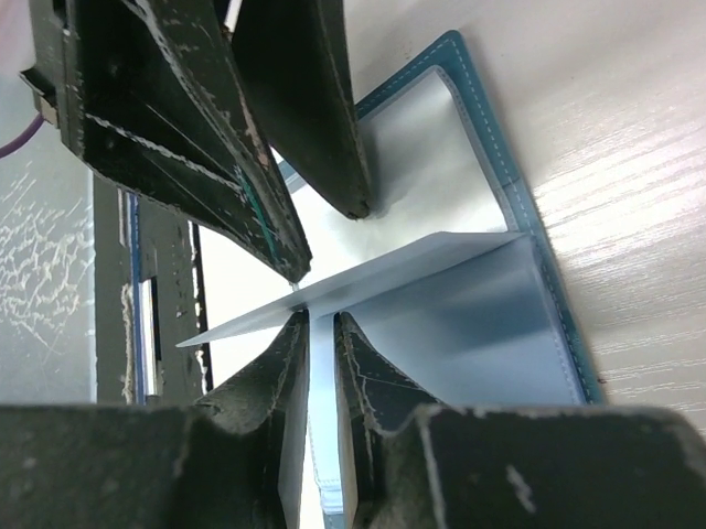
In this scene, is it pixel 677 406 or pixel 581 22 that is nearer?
pixel 677 406

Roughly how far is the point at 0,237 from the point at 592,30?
1.824ft

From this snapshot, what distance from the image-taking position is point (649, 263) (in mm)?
130

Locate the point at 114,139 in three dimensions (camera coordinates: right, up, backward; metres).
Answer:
(-0.076, 0.040, -0.148)

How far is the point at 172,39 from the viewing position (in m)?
0.105

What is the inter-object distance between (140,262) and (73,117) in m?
0.174

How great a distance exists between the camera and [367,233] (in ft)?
0.614

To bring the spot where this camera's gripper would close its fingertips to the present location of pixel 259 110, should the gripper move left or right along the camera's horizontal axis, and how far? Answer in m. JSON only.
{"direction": "left", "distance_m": 0.024}

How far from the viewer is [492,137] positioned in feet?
0.523

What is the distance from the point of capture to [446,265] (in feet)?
0.520

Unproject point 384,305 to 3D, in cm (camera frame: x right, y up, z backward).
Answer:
(1.1, -1.5, -17.7)

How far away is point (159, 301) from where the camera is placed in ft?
0.901

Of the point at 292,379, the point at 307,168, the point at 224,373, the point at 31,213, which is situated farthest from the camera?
the point at 31,213

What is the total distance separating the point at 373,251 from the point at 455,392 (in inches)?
2.39

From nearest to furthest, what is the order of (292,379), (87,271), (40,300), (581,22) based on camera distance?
(292,379), (581,22), (87,271), (40,300)

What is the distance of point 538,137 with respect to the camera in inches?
5.98

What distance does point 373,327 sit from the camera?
0.588 feet

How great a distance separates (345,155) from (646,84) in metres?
0.090

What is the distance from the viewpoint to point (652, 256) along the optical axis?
0.425 feet

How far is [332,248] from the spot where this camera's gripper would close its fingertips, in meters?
0.054

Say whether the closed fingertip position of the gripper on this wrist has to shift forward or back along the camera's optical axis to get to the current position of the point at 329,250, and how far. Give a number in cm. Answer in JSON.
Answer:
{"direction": "forward", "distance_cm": 4.9}

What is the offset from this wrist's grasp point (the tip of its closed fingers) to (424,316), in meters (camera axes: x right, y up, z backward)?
(0.035, -0.001, -0.016)

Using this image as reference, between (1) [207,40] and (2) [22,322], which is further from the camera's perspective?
(2) [22,322]

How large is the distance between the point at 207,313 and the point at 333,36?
0.155m

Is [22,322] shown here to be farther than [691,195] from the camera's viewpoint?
Yes

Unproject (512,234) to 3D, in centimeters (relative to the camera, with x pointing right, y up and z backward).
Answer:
(4.8, 0.9, -14.8)

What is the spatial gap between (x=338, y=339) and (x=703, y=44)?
125 mm
